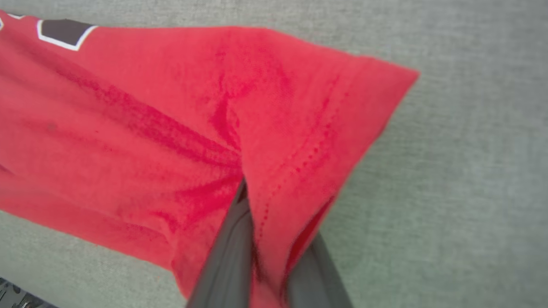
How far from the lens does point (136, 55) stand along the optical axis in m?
0.109

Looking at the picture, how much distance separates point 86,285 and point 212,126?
140 mm

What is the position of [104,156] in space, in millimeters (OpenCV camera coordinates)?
(-91, 1, 121)

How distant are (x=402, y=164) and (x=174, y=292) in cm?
13.5

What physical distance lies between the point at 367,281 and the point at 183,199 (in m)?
0.096

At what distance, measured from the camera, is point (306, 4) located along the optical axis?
0.109 meters

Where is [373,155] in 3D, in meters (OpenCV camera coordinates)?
(0.044, 0.001, 0.105)

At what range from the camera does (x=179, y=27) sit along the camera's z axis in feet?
0.363

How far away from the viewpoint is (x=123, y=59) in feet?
0.363

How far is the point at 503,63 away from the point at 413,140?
0.160 ft

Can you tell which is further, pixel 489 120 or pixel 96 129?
pixel 96 129

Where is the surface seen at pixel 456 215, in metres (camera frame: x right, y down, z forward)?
(0.077, 0.026, 0.100)

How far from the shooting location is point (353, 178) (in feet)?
0.348

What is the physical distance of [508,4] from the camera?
97mm

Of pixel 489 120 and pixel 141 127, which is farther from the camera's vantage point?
pixel 141 127

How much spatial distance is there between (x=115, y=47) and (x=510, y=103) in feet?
0.588

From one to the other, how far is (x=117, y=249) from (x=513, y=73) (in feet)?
0.699

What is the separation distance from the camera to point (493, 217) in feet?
0.321

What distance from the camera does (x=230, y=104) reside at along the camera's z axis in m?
0.104

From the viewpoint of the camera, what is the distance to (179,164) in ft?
0.380

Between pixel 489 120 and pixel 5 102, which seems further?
pixel 5 102
